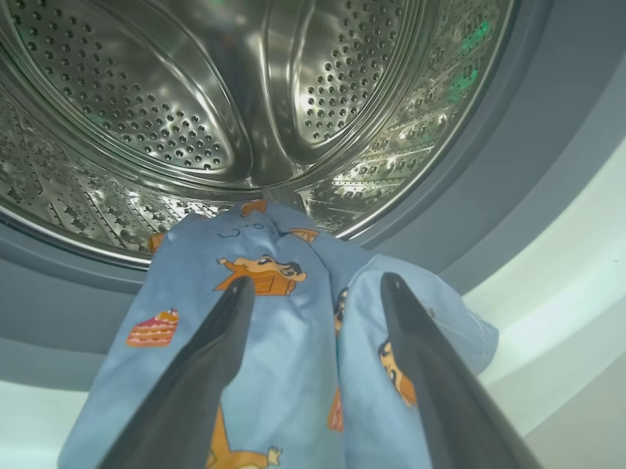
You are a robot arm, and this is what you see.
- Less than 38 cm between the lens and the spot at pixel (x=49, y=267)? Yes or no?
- Yes.
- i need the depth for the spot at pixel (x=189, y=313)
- The camera is 13 cm from the spot at pixel (x=189, y=313).
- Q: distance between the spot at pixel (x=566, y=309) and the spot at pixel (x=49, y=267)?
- Close to 27 cm.
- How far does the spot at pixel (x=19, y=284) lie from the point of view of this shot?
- 14 cm from the camera.
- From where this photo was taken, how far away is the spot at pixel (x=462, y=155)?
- The depth is 16 cm.
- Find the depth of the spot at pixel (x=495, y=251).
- Close to 14 cm.
